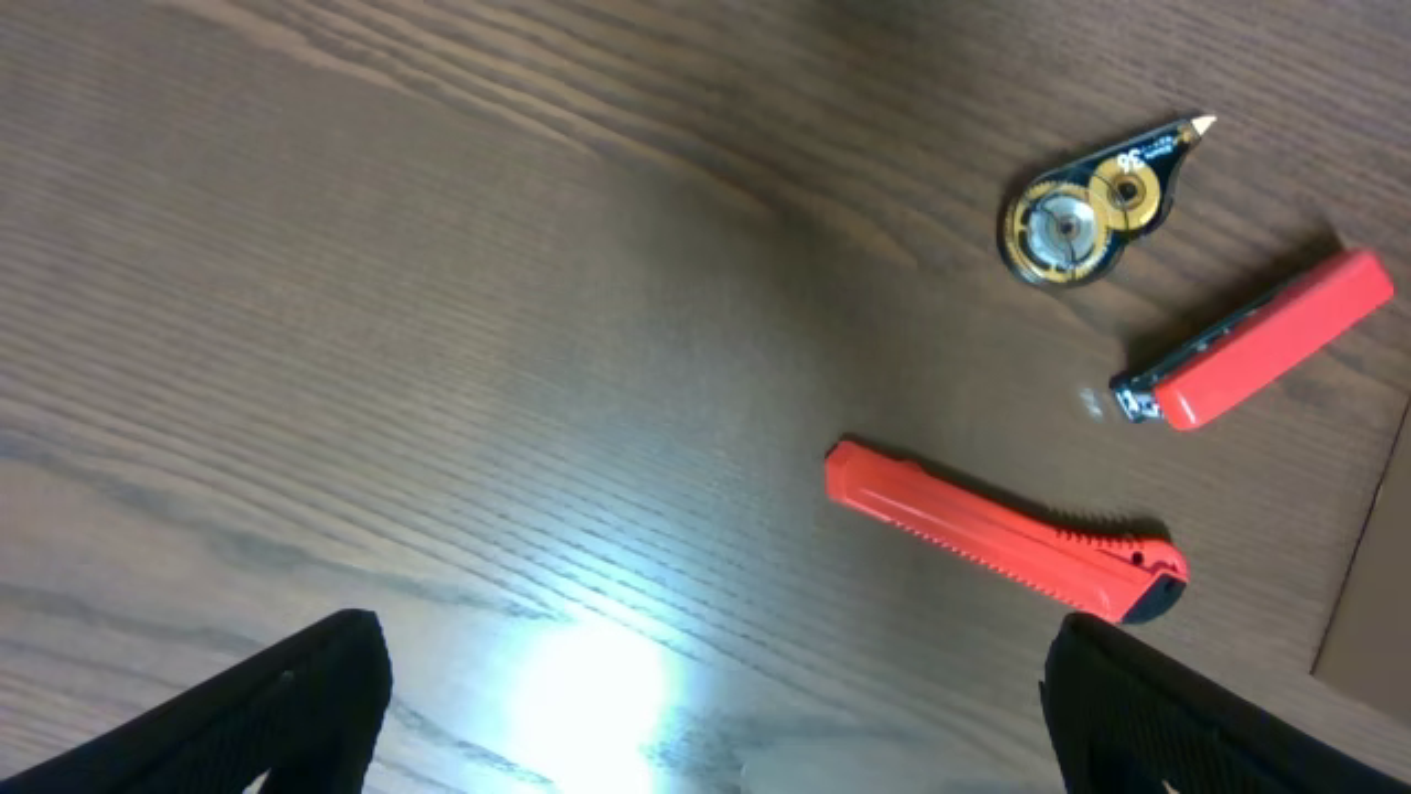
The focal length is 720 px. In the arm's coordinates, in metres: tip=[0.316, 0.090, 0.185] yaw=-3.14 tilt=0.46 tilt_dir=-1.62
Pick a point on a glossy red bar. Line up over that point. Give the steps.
Glossy red bar: pixel (1345, 287)
Where the gripper would land: (695, 484)
Error right in the picture ≈ 0.237 m
Error up in the picture ≈ 0.078 m
Picture right, in the arm's axes = (cos(yaw), sin(yaw)) = (cos(-3.14), sin(-3.14)) = (-1.000, -0.002)
Picture up, in the arm's axes = (-sin(yaw), cos(yaw)) = (0.002, -1.000)
Move = error right × picture right + error up × picture up = 0.237 × (-1.000, -0.002) + 0.078 × (0.002, -1.000) = (-0.237, -0.078) m
Target = tip + move = (0.316, 0.090) + (-0.237, -0.078) = (0.079, 0.012) m
Length of the move = √((-0.237)² + (-0.078)²) = 0.250 m
Lined up before the move (within 0.02 m)? 0.250 ≥ 0.02, so no
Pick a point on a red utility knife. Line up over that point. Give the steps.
Red utility knife: pixel (1118, 576)
Where the gripper would land: (695, 484)
Error right in the picture ≈ 0.166 m
Error up in the picture ≈ -0.033 m
Picture right, in the arm's axes = (cos(yaw), sin(yaw)) = (cos(-3.14), sin(-3.14)) = (-1.000, -0.002)
Picture up, in the arm's axes = (-sin(yaw), cos(yaw)) = (0.002, -1.000)
Move = error right × picture right + error up × picture up = 0.166 × (-1.000, -0.002) + (-0.033) × (0.002, -1.000) = (-0.166, 0.033) m
Target = tip + move = (0.316, 0.090) + (-0.166, 0.033) = (0.150, 0.123) m
Length of the move = √((-0.166)² + 0.033²) = 0.169 m
Lined up before the move (within 0.02 m)? 0.169 ≥ 0.02, so no
